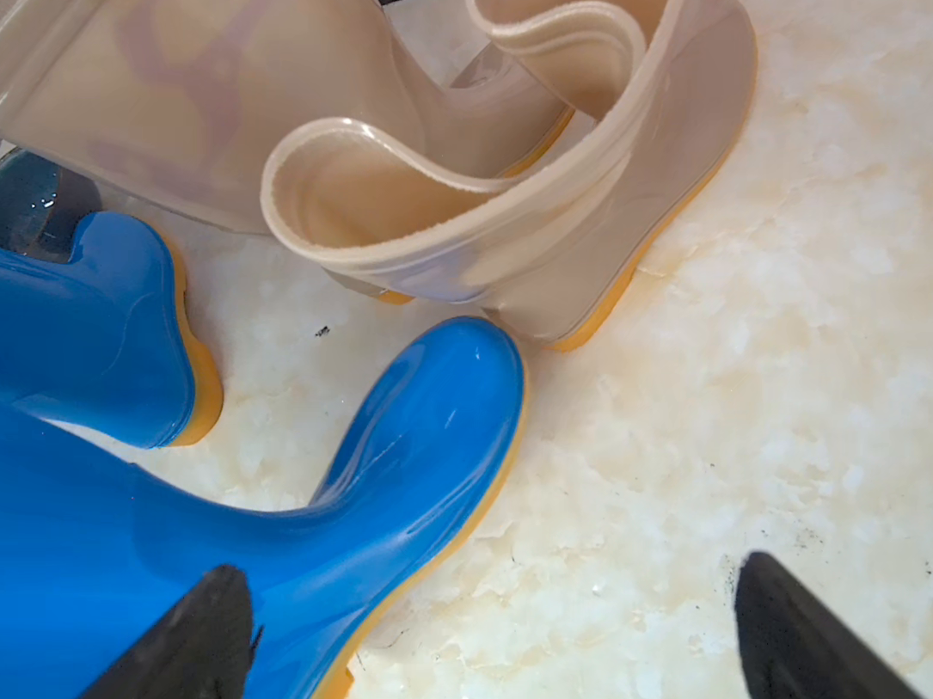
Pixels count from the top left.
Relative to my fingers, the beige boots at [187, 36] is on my left.
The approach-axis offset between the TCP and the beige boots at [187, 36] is 195 mm.
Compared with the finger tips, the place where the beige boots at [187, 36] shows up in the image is higher.
